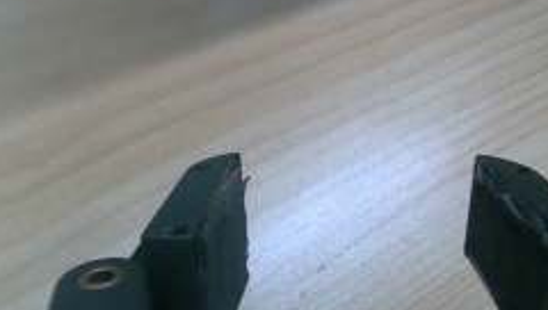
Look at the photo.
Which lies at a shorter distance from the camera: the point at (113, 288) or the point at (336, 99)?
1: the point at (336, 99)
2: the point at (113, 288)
2
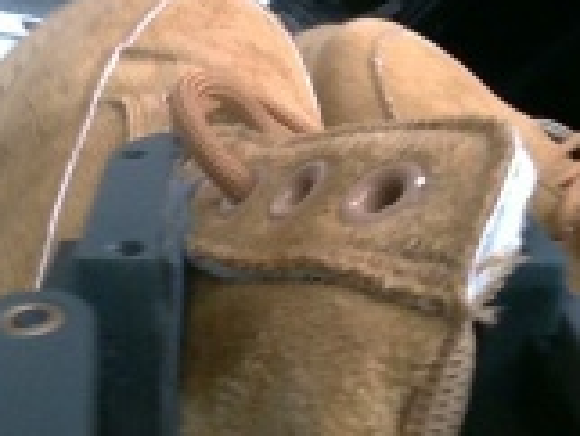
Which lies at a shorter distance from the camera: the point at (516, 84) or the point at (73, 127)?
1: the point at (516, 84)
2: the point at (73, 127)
2
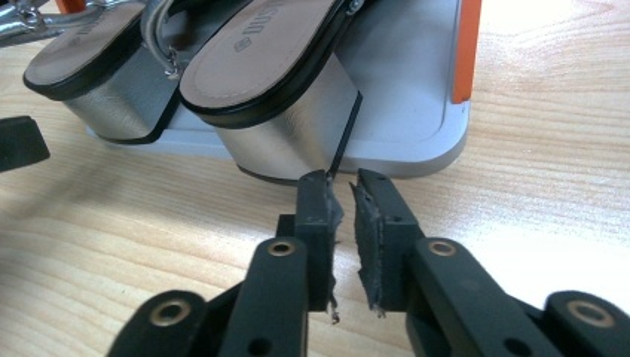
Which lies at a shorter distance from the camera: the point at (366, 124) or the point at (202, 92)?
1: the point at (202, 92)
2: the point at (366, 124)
1
